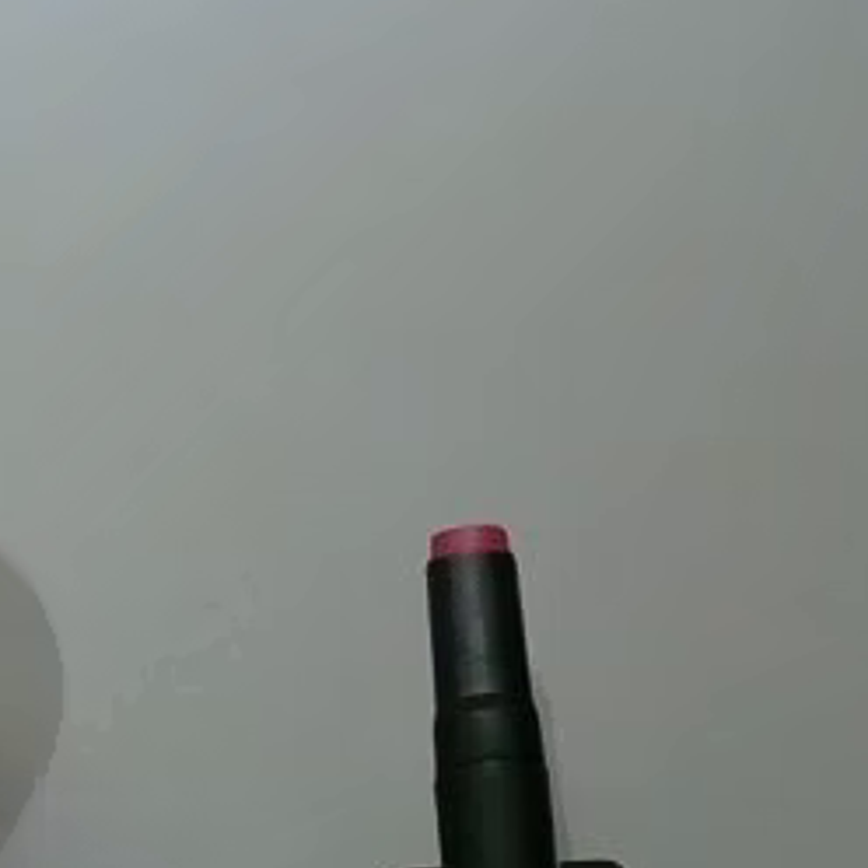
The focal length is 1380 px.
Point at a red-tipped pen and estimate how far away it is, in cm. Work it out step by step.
Pixel: (477, 712)
Opposite edges: (441, 861), (553, 850)
Apparent size = √((553 - 441)² + (861 - 850)²) = 113 px
Physical size ≈ 1.4 cm
Distance = focal length · physical size / apparent size = 1380 · 1.4 / 113 = 17.1 cm
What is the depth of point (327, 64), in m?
0.350
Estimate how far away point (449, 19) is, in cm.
35.8
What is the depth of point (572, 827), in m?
0.242
